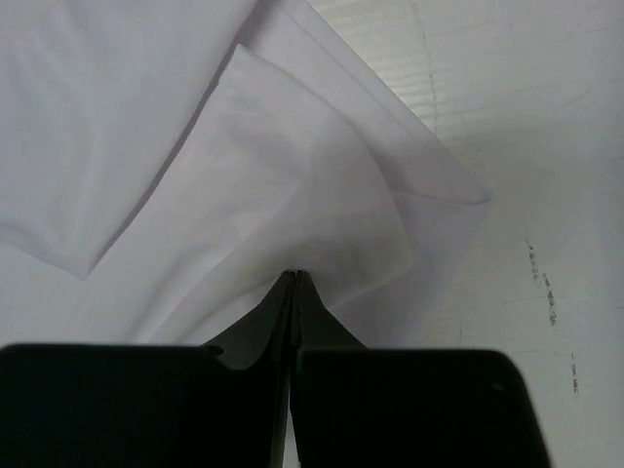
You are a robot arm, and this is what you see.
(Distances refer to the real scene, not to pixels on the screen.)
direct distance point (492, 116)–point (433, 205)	4.0 cm
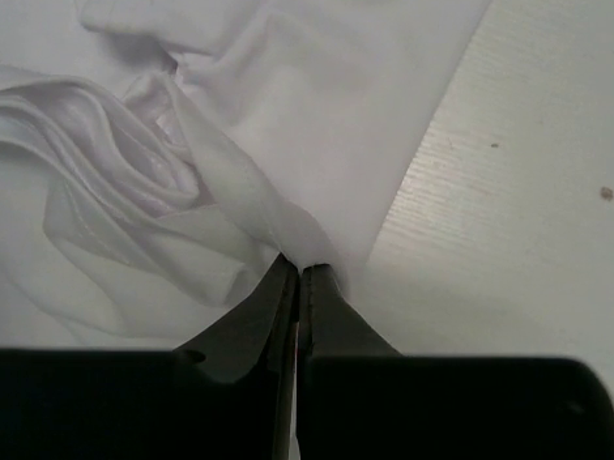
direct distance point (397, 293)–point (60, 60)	18.7 cm
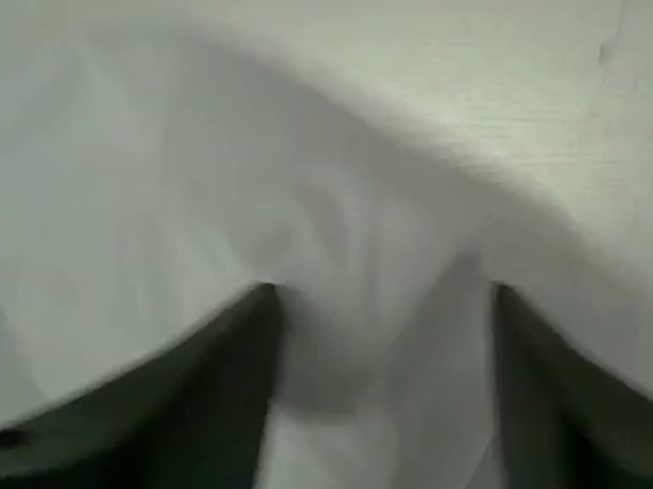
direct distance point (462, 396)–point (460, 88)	10.4 cm
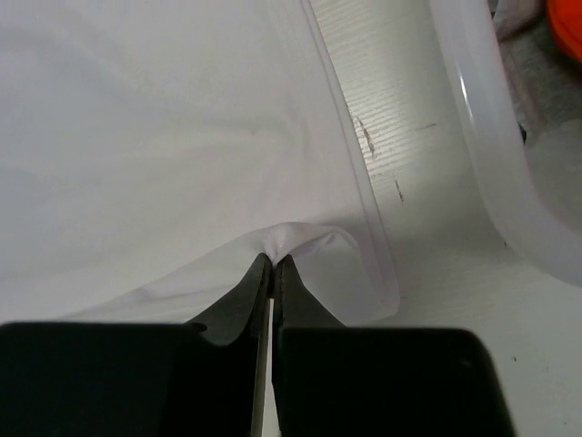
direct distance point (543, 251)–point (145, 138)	22.7 cm
